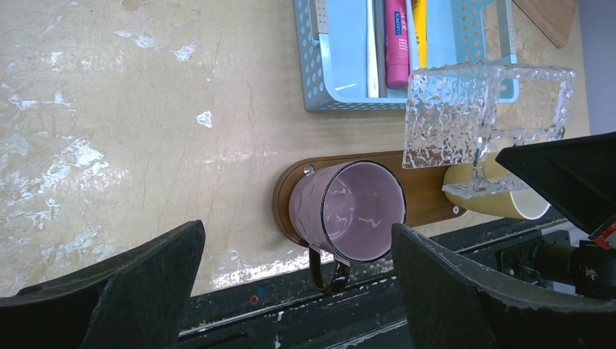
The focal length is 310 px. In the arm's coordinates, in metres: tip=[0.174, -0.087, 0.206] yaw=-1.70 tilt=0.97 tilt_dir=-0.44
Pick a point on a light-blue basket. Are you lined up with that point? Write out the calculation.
Light-blue basket: at (326, 81)
Going straight down, the gripper lands at: (225, 209)
Offset right in the picture ≈ 0.075 m
Offset up in the picture ≈ 0.121 m
Picture right, in the arm's axes = (cos(yaw), sin(yaw)) = (cos(-1.70), sin(-1.70)) = (-0.129, -0.992)
Picture up, in the arm's axes = (-sin(yaw), cos(yaw)) = (0.992, -0.129)
Move = offset right × picture right + offset up × picture up = 0.075 × (-0.129, -0.992) + 0.121 × (0.992, -0.129) = (0.110, -0.090) m
Goal = tip + move = (0.174, -0.087) + (0.110, -0.090) = (0.284, -0.177) m
Length of the move = √(0.110² + (-0.090)²) = 0.142 m
Lined up (within 0.02 m)? 0.142 ≥ 0.02, so no
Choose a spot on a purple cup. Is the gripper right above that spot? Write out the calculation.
Purple cup: at (347, 203)
Going straight down, the gripper lands at: (225, 209)
Offset right in the picture ≈ 0.126 m
Offset up in the picture ≈ 0.006 m
Picture right, in the arm's axes = (cos(yaw), sin(yaw)) = (cos(-1.70), sin(-1.70)) = (-0.129, -0.992)
Picture up, in the arm's axes = (-sin(yaw), cos(yaw)) = (0.992, -0.129)
Move = offset right × picture right + offset up × picture up = 0.126 × (-0.129, -0.992) + 0.006 × (0.992, -0.129) = (-0.010, -0.126) m
Goal = tip + move = (0.174, -0.087) + (-0.010, -0.126) = (0.164, -0.213) m
Length of the move = √((-0.010)² + (-0.126)²) = 0.126 m
Lined up (within 0.02 m)? 0.126 ≥ 0.02, so no
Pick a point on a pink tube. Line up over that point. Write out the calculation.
Pink tube: at (396, 36)
Going straight down, the gripper lands at: (225, 209)
Offset right in the picture ≈ 0.204 m
Offset up in the picture ≈ 0.220 m
Picture right, in the arm's axes = (cos(yaw), sin(yaw)) = (cos(-1.70), sin(-1.70)) = (-0.129, -0.992)
Picture up, in the arm's axes = (-sin(yaw), cos(yaw)) = (0.992, -0.129)
Move = offset right × picture right + offset up × picture up = 0.204 × (-0.129, -0.992) + 0.220 × (0.992, -0.129) = (0.192, -0.231) m
Goal = tip + move = (0.174, -0.087) + (0.192, -0.231) = (0.366, -0.318) m
Length of the move = √(0.192² + (-0.231)²) = 0.300 m
Lined up to begin with (within 0.02 m)? 0.300 ≥ 0.02, so no
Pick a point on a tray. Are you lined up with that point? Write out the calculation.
Tray: at (431, 209)
Going straight down, the gripper lands at: (225, 209)
Offset right in the picture ≈ 0.264 m
Offset up in the picture ≈ -0.002 m
Picture right, in the arm's axes = (cos(yaw), sin(yaw)) = (cos(-1.70), sin(-1.70)) = (-0.129, -0.992)
Picture up, in the arm's axes = (-sin(yaw), cos(yaw)) = (0.992, -0.129)
Move = offset right × picture right + offset up × picture up = 0.264 × (-0.129, -0.992) + (-0.002) × (0.992, -0.129) = (-0.036, -0.262) m
Goal = tip + move = (0.174, -0.087) + (-0.036, -0.262) = (0.138, -0.349) m
Length of the move = √((-0.036)² + (-0.262)²) = 0.264 m
Lined up (within 0.02 m)? 0.264 ≥ 0.02, so no
